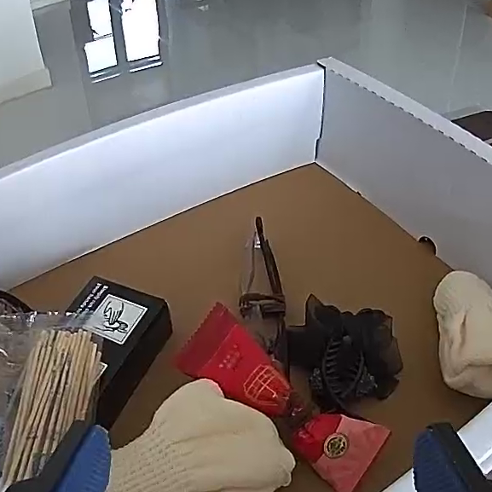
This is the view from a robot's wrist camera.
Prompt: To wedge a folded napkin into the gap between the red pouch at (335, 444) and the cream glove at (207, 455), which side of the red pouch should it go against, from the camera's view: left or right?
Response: left

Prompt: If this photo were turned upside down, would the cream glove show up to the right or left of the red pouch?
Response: right

